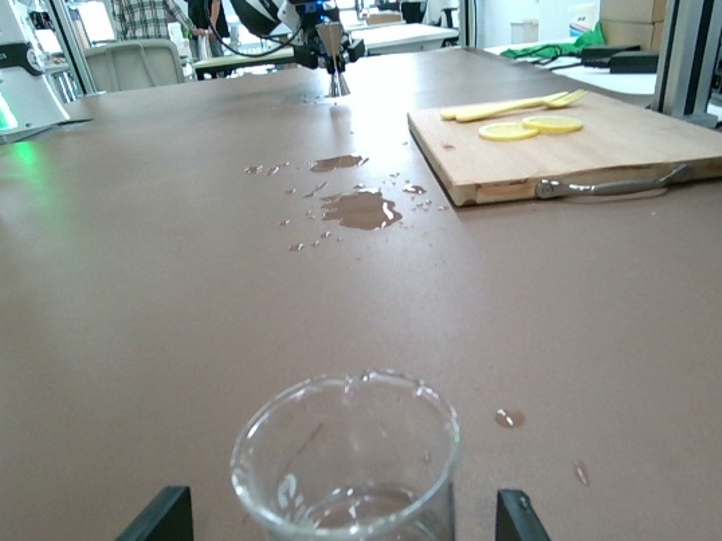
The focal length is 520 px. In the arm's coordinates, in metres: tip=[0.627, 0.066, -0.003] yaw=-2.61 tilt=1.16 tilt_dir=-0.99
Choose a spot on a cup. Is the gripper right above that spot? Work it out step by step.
Cup: pixel (345, 462)
Where the gripper would land: (350, 506)
Gap right in the picture ~ -0.002 m
Gap up in the picture ~ 0.019 m
Picture right, in the arm's axes = (cos(yaw), sin(yaw)) = (cos(-2.61), sin(-2.61)) = (-0.862, -0.507)
Picture up, in the arm's axes = (-sin(yaw), cos(yaw)) = (0.507, -0.862)
Move = gap right * picture right + gap up * picture up = -0.002 * (-0.862, -0.507) + 0.019 * (0.507, -0.862) = (0.011, -0.015) m
Goal = tip + move = (0.627, 0.066) + (0.011, -0.015) = (0.638, 0.051) m
Length of the move = sqrt(0.011**2 + (-0.015)**2) = 0.019 m
Lined up (within 0.02 m)? 0.019 < 0.02, so yes
